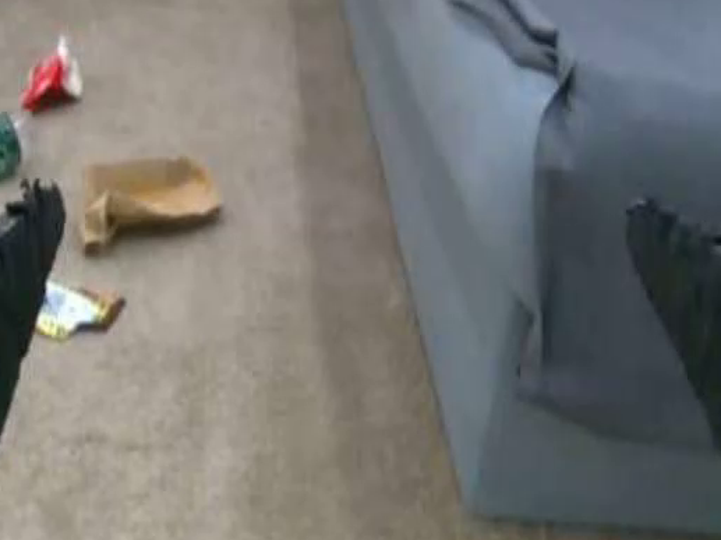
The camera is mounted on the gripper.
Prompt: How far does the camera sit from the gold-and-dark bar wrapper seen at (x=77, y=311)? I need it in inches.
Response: 28.2 in

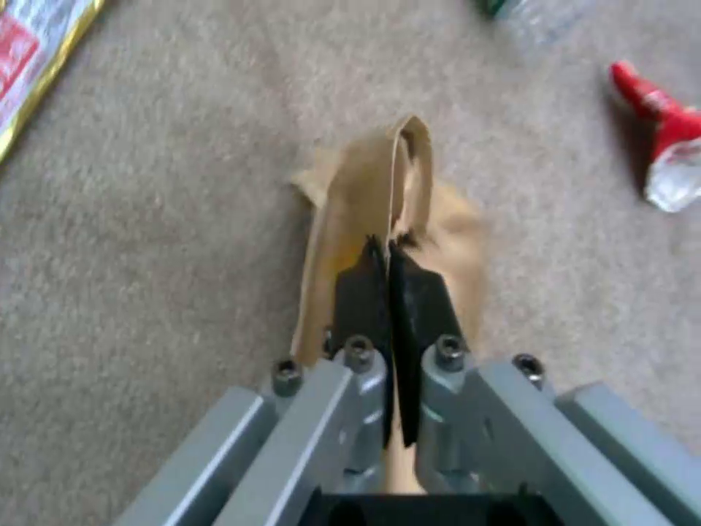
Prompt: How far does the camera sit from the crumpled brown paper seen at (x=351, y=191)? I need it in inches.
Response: 6.4 in

